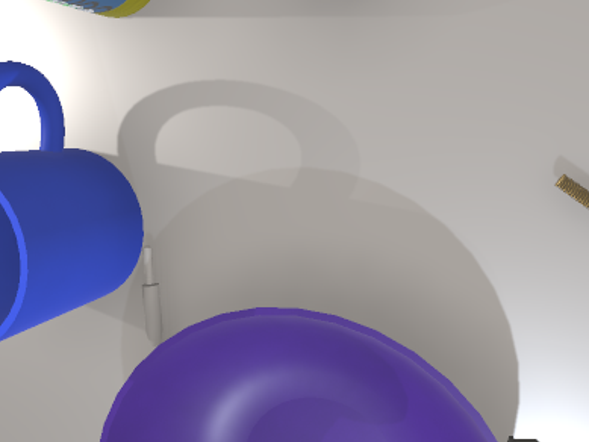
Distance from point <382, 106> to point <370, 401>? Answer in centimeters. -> 12.5 centimeters.
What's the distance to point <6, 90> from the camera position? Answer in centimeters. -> 32.2 centimeters.
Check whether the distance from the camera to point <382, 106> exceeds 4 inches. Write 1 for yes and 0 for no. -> 1
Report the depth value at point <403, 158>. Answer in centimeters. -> 27.0 centimeters.
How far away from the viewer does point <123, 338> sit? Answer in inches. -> 12.7 inches.
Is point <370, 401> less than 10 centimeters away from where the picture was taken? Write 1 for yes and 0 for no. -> 0
